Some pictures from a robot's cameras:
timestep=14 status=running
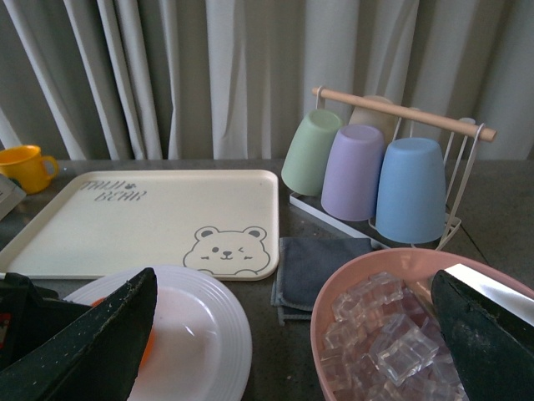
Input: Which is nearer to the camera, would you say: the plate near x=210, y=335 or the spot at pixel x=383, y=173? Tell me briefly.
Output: The plate near x=210, y=335 is nearer the lens.
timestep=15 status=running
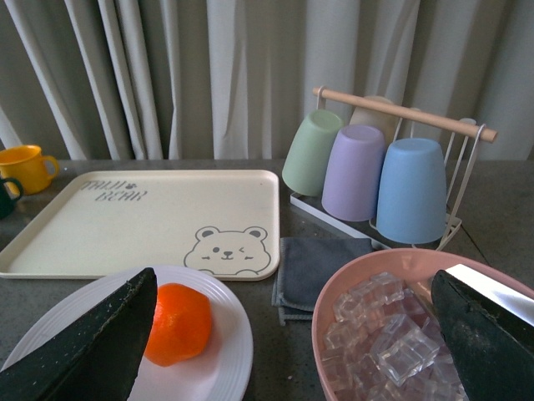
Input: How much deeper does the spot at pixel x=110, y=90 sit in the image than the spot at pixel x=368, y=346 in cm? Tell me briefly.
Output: About 34.2 centimetres further away.
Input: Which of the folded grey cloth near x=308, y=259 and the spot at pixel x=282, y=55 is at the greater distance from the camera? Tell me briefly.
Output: I think the spot at pixel x=282, y=55.
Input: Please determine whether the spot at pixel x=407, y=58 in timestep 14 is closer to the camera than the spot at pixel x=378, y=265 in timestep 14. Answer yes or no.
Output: No
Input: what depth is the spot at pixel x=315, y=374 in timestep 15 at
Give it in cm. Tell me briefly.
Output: 31.1 centimetres from the camera.
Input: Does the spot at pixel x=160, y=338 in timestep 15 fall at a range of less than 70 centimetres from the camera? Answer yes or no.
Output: Yes
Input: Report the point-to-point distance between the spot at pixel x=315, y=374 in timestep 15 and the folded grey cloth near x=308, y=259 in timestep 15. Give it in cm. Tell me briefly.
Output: About 14.7 centimetres apart.
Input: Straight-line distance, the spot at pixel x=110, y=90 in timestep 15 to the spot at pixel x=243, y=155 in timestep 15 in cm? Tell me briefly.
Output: About 28.0 centimetres, straight-line.
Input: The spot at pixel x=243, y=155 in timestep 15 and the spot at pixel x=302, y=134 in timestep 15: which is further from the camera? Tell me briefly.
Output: Farther: the spot at pixel x=243, y=155 in timestep 15
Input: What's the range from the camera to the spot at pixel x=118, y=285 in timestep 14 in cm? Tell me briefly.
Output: It's roughly 37.3 centimetres from the lens.
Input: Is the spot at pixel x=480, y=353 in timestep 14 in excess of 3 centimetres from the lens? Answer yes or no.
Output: Yes
